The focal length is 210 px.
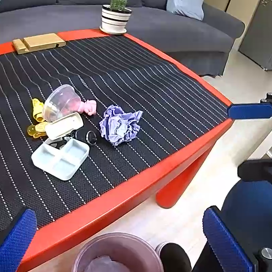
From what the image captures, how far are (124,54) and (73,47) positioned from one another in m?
0.135

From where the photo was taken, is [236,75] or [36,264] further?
[236,75]

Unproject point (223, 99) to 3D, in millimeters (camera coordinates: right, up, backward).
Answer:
(223, 96, -492)

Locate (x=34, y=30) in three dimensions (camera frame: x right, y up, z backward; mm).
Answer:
(-368, 408, -642)

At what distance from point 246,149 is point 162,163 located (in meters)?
1.127

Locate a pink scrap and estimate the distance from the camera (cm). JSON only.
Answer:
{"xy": [88, 106], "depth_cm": 31.3}

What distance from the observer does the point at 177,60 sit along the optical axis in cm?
132.4

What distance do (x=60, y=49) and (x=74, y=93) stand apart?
10.75 inches

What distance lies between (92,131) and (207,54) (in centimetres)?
149.8

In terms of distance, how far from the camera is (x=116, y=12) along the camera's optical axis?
0.555m

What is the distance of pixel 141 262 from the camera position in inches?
19.12

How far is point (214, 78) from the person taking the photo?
71.81 inches

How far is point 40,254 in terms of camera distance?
0.165 m

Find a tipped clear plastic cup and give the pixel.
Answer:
(60, 101)

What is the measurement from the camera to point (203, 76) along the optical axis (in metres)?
1.749

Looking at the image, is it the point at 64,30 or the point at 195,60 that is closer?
the point at 64,30

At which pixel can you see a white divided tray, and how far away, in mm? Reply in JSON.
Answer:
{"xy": [61, 159], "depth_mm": 235}

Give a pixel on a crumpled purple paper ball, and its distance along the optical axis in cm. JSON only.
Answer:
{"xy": [121, 125], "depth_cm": 27.4}

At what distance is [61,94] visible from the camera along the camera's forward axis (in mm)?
257

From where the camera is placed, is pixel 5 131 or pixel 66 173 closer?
pixel 66 173

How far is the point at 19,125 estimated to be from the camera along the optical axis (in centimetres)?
26.9
